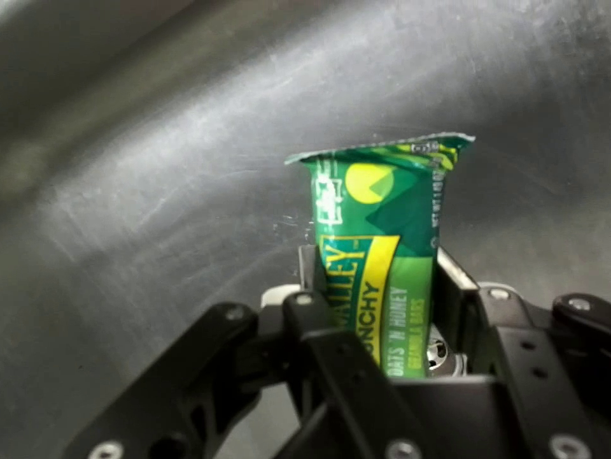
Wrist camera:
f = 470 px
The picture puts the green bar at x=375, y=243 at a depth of 0.150 metres.
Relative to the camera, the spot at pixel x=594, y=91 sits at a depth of 0.231 metres.
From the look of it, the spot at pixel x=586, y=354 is 0.117 metres from the camera.
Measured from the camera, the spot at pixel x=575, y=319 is 0.119 metres away.
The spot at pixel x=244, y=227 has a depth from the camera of 0.290 metres.
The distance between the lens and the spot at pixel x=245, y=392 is 0.120 metres.
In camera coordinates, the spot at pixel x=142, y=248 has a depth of 0.306 metres.
